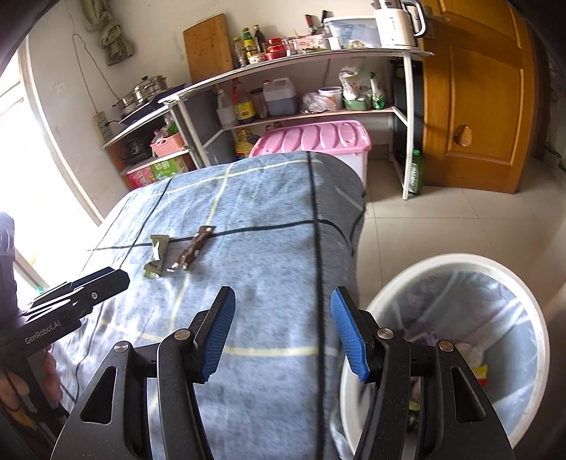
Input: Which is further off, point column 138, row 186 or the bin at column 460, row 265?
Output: point column 138, row 186
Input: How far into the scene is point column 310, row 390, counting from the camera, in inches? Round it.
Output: 5 inches
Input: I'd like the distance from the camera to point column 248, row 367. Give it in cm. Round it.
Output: 16 centimetres
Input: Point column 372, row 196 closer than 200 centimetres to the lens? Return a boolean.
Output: true
